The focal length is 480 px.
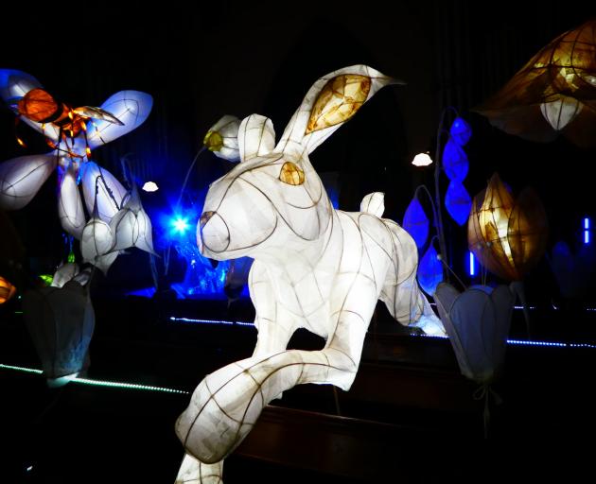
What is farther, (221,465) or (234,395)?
(221,465)

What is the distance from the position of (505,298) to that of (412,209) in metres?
1.19

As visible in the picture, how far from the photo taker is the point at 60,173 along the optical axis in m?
2.22

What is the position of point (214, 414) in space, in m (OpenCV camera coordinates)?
(-0.14, 0.29, 0.82)

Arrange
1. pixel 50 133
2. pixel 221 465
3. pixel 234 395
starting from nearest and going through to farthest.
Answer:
pixel 234 395 → pixel 221 465 → pixel 50 133

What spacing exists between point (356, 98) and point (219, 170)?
4.27 meters

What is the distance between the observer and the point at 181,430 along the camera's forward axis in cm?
83

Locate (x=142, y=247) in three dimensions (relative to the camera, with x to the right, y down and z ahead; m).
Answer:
(-0.74, 0.02, 2.29)

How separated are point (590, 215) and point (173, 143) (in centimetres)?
398

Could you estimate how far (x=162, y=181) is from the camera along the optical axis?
4477 mm

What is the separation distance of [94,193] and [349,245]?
5.31 ft

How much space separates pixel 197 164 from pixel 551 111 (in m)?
4.08

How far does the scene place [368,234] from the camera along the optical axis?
1196mm

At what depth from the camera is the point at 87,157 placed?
227 cm

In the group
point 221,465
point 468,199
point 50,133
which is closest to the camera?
point 221,465

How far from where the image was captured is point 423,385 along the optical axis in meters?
1.54

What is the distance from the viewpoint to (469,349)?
1341 mm

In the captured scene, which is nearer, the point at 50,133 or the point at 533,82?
the point at 533,82

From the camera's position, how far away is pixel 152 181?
4.17 metres

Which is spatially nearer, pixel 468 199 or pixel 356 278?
pixel 356 278

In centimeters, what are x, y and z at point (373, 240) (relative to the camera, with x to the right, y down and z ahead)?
(19, 0, 119)

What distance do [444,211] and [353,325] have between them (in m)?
2.70

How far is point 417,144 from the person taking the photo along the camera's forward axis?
4699 millimetres
